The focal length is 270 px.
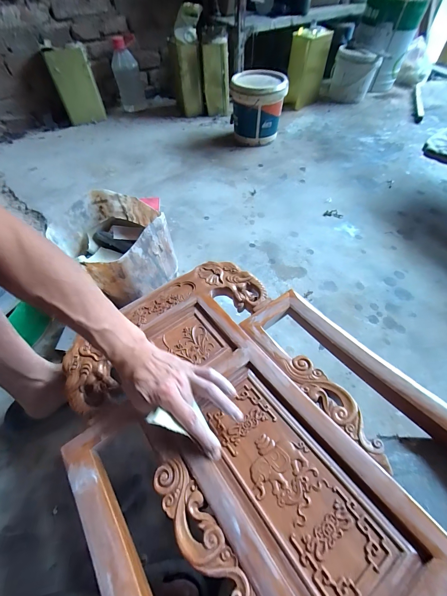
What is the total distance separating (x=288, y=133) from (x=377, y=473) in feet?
4.006

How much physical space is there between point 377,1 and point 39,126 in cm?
153.3

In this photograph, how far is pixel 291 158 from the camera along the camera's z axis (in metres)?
1.004

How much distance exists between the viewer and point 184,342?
0.440 metres

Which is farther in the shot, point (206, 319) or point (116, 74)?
point (116, 74)

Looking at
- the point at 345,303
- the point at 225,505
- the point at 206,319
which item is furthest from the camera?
the point at 345,303

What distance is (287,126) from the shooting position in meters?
1.129

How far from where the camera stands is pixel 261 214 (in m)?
0.821

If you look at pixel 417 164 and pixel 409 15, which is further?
pixel 409 15

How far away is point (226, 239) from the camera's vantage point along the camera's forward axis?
0.765 m

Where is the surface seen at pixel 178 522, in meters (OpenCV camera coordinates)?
(-0.049, 0.243, 0.287)

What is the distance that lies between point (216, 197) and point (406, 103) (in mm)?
1122

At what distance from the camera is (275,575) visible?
0.250m

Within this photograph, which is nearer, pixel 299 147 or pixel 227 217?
pixel 227 217

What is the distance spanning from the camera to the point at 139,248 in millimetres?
506

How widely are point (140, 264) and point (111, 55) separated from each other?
1.254 m

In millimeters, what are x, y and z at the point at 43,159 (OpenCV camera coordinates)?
(-707, -543, 1041)

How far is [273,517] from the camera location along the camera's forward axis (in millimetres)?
283

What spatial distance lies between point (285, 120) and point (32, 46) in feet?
3.518

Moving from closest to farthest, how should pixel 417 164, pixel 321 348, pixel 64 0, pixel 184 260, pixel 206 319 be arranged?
pixel 206 319, pixel 321 348, pixel 184 260, pixel 417 164, pixel 64 0

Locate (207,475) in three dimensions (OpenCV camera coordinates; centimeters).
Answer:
(-1.9, 21.0, 31.5)

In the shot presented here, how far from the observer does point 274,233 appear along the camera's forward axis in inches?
30.42

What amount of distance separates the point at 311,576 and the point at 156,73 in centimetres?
180.1
